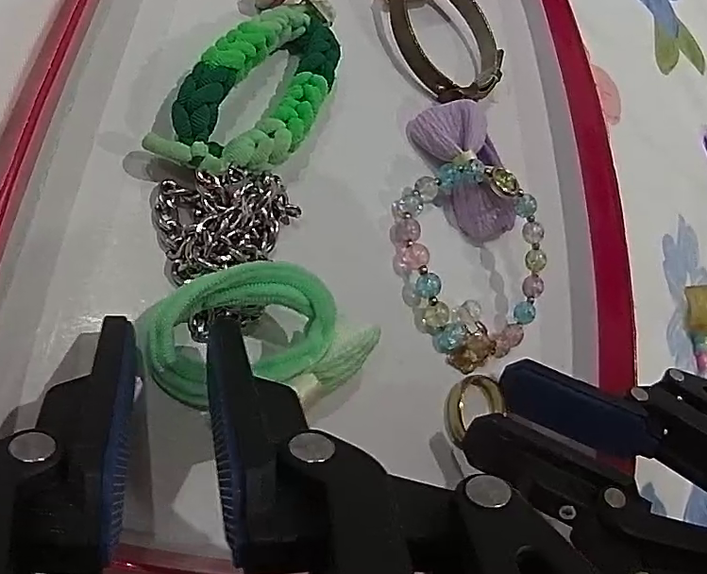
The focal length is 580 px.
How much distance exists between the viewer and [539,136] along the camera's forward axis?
0.258 metres

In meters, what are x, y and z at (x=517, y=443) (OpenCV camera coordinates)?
(0.048, 0.044, 0.156)

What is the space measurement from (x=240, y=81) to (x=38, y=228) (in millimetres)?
76

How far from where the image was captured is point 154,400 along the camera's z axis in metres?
0.125

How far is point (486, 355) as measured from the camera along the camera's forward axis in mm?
189

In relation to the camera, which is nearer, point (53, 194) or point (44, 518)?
point (44, 518)

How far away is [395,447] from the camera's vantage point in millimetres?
164

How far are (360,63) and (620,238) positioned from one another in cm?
12.8

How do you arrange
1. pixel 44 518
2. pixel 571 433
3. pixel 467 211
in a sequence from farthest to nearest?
pixel 467 211 → pixel 571 433 → pixel 44 518

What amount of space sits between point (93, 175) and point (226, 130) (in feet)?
0.133

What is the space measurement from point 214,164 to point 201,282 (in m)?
0.031

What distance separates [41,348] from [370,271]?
0.316 feet

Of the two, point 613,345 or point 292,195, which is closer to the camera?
point 292,195

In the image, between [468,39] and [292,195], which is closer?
[292,195]

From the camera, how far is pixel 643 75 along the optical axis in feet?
1.210

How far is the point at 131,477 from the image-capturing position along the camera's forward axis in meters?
0.118

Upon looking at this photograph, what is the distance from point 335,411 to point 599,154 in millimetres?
169

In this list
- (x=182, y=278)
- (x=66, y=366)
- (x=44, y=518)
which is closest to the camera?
(x=44, y=518)

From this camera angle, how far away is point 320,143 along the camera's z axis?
0.175m

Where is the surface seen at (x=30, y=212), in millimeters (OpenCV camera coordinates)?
(-71, -15, 114)

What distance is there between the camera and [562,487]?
14.5 centimetres

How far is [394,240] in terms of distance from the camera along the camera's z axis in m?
0.183

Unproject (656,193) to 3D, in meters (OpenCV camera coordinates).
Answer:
(0.199, -0.048, 0.336)
